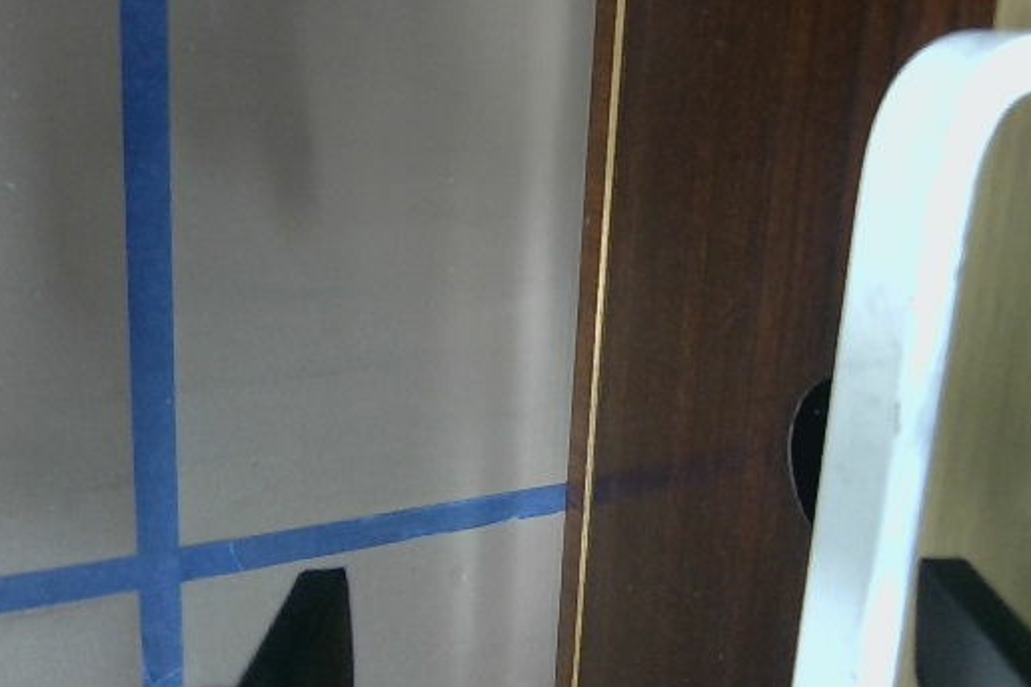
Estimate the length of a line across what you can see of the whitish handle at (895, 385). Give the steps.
True span ~ 9.3 cm
Edge pixels: (795, 660), (1023, 35)
Span in the image = sqrt((1023 - 795)**2 + (660 - 35)**2) = 665 px
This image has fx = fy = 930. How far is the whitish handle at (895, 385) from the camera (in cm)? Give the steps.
Depth = focal length * true span / span in the image = 930 * 9.3 / 665 = 13.0 cm
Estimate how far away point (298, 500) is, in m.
0.25
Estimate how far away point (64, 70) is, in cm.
20.5
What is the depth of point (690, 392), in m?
0.23
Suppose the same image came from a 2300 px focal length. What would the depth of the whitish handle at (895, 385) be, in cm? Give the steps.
Depth = focal length * true span / span in the image = 2300 * 9.3 / 665 = 32.2 cm
